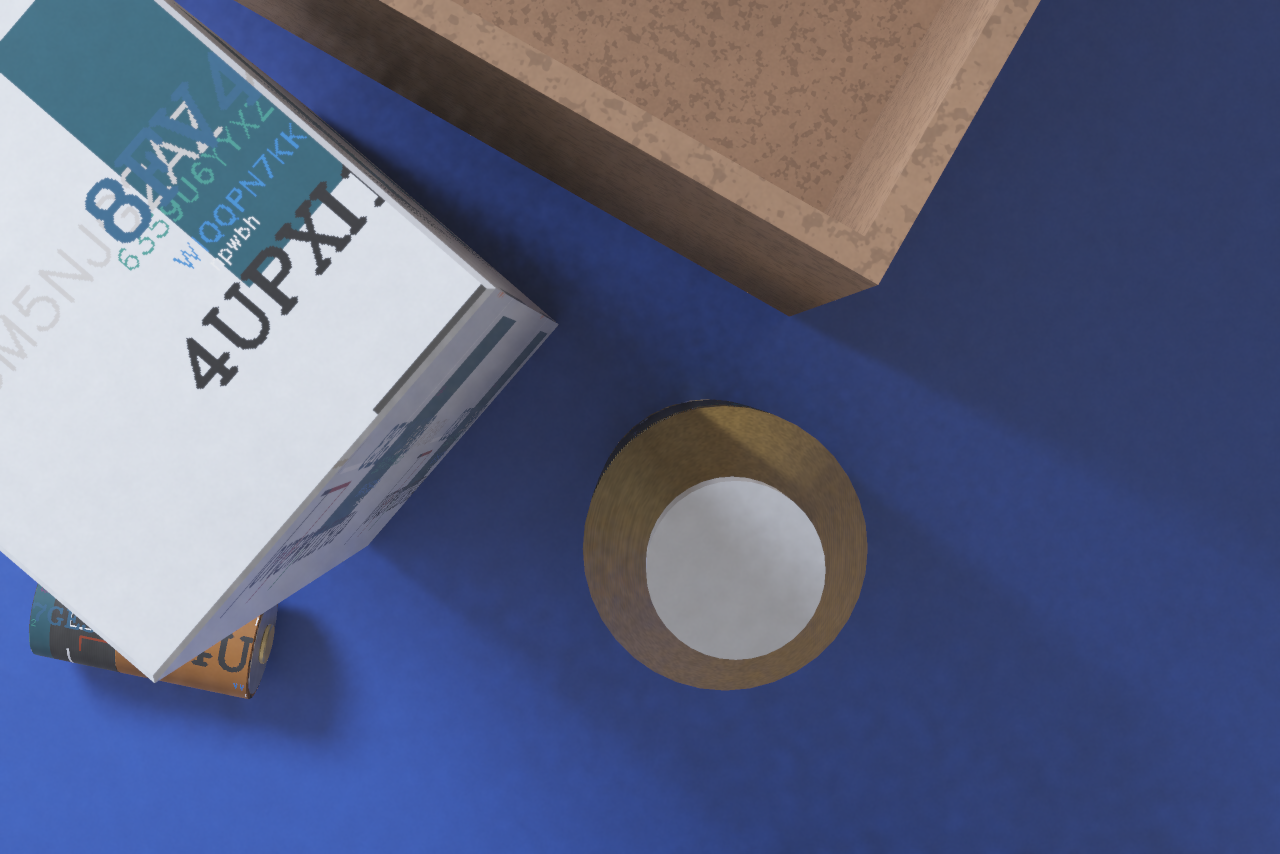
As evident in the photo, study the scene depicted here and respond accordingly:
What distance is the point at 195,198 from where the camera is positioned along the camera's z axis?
254mm

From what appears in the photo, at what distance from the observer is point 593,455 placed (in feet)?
1.506

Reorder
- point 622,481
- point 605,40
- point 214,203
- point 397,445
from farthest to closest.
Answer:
point 605,40 > point 622,481 > point 397,445 > point 214,203

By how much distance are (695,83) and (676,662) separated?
0.506ft

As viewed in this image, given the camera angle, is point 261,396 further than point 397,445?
No

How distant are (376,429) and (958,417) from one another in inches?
8.96

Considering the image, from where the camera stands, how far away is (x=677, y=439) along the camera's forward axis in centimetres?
36.0

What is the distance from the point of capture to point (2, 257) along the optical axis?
0.255 metres

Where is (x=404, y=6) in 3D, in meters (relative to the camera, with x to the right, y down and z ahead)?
(-0.034, -0.061, 0.287)

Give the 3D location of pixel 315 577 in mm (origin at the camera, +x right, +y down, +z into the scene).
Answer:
(-63, 29, 380)

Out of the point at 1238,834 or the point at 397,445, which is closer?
the point at 397,445

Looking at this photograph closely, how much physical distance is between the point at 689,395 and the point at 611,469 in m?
0.095

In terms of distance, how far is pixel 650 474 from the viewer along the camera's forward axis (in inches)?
14.00

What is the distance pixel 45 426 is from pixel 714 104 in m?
0.232

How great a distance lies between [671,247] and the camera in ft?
1.479

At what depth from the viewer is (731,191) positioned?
288mm

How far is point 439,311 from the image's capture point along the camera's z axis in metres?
0.255
